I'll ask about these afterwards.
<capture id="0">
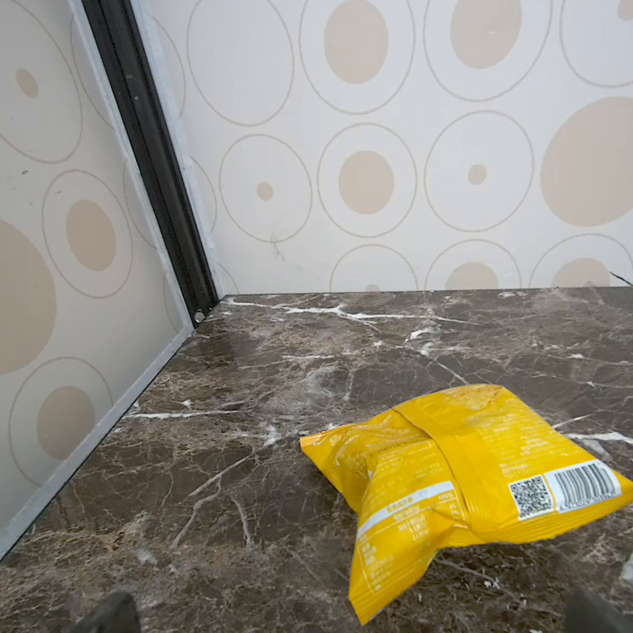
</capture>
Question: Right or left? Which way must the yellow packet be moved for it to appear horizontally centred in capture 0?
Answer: left

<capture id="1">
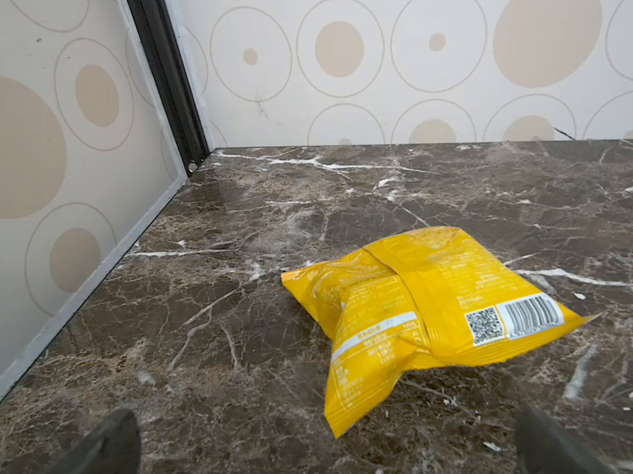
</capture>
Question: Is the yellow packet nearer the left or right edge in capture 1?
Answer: right

